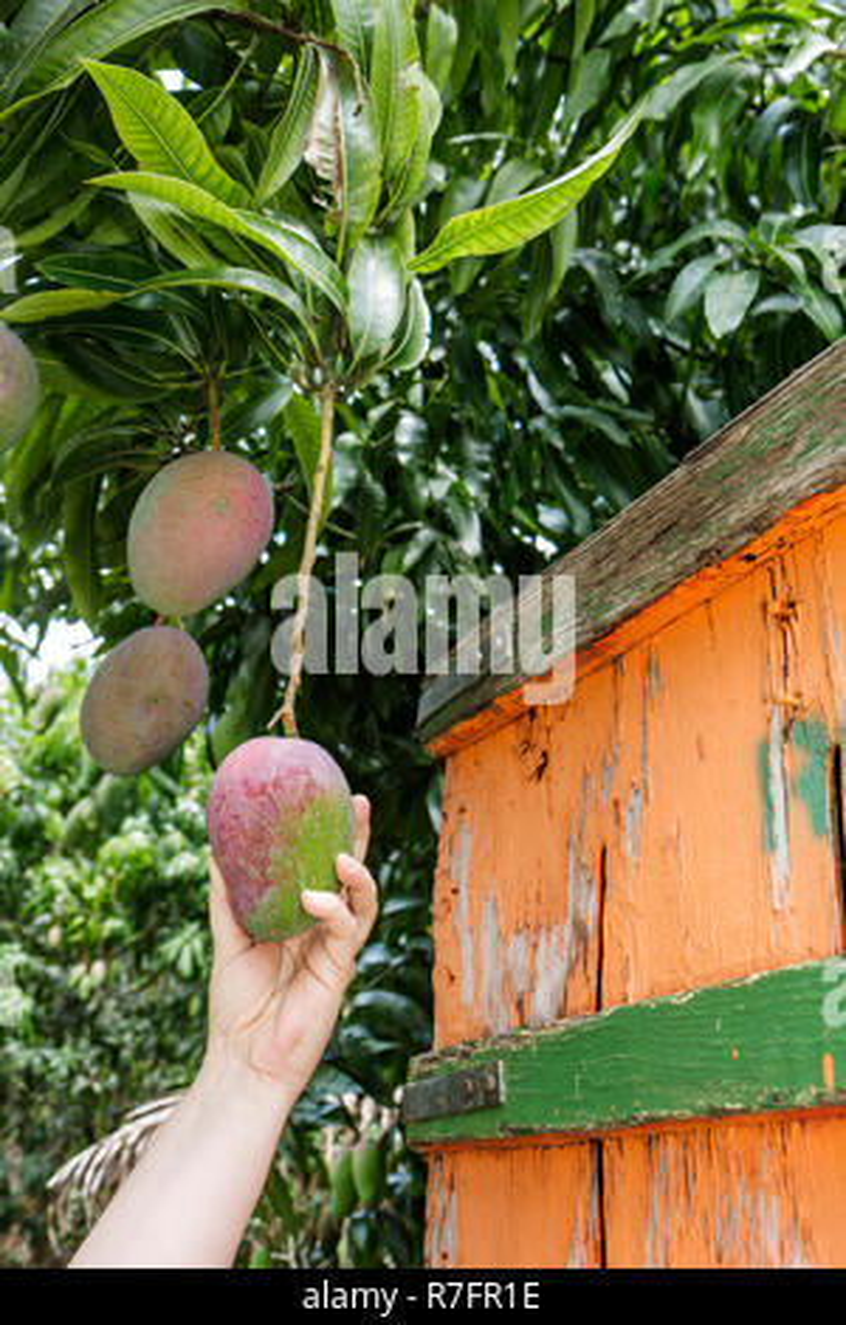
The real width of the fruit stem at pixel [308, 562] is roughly 0.6 centimetres.
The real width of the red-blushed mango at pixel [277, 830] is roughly 8.0 centimetres.
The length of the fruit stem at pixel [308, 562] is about 19.4 centimetres.
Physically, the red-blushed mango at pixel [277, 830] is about 11.3 centimetres in length.
